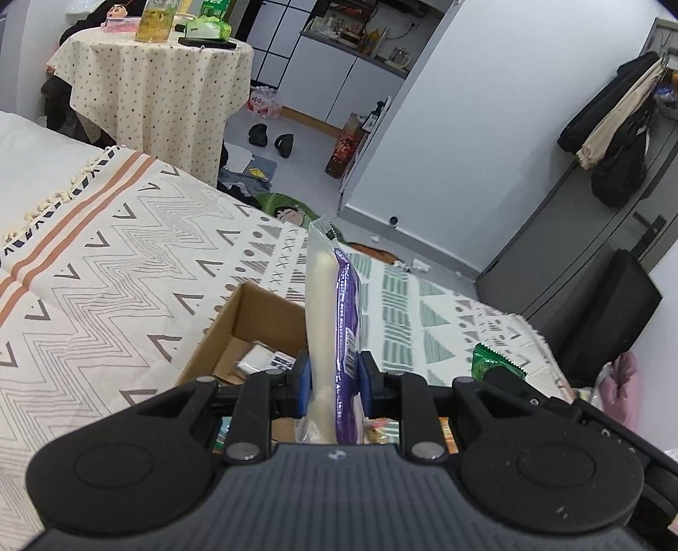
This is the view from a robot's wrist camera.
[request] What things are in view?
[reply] Gripper, packet, cardboard box, patterned cloth, round table, shoes, hanging bags
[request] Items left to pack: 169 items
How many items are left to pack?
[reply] There are 169 items left to pack.
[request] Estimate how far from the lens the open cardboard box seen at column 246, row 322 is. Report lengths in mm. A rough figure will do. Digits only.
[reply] 375
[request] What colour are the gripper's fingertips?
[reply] Blue
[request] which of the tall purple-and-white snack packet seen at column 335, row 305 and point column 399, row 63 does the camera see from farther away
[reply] point column 399, row 63
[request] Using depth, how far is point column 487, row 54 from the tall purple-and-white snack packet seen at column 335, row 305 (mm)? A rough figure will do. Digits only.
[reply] 1431
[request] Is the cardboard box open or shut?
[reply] The cardboard box is open.
